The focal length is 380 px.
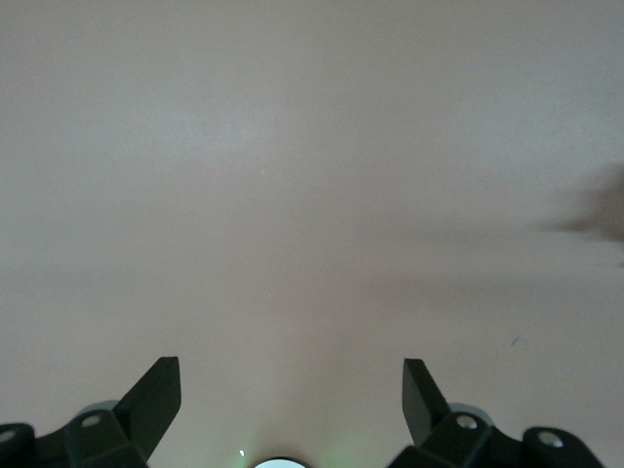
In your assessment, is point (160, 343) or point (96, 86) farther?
point (160, 343)

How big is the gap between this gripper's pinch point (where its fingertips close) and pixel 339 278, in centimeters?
45.9

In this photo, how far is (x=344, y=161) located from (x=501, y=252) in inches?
11.34

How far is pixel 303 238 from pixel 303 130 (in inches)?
6.67

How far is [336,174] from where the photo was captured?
59.1 centimetres

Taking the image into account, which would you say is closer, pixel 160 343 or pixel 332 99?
pixel 332 99

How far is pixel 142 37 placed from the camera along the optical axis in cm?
57.2

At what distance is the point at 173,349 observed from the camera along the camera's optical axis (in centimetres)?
65.8

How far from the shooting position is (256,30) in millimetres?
561

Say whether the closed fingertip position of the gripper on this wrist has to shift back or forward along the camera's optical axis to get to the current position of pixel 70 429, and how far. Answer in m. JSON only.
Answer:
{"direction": "back", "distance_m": 0.062}

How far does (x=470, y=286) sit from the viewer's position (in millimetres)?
611

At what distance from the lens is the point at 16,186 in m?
0.623

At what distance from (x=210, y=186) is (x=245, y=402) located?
38.2 cm

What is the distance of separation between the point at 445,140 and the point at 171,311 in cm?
52.8

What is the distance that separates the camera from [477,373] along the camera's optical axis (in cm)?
63.6

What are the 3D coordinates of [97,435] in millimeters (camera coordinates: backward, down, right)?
(-99, 52, -58)

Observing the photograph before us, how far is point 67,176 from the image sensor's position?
2.019ft

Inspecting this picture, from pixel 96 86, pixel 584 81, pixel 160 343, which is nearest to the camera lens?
pixel 584 81

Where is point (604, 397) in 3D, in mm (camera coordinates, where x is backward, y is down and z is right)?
(-629, 267, 484)

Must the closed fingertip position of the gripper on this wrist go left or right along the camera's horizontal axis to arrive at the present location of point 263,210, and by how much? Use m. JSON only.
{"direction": "left", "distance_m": 0.072}

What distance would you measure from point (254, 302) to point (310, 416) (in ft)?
0.754

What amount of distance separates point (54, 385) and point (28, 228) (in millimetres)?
290

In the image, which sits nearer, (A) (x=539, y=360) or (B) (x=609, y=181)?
(B) (x=609, y=181)

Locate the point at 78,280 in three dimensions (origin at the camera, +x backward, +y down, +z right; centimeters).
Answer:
(-64.6, 7.3, -40.7)

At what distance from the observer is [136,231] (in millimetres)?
625

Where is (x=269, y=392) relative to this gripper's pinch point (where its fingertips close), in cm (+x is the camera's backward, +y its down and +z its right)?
(-49.8, 20.9, -7.0)

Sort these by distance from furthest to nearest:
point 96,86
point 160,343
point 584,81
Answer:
point 160,343 → point 96,86 → point 584,81
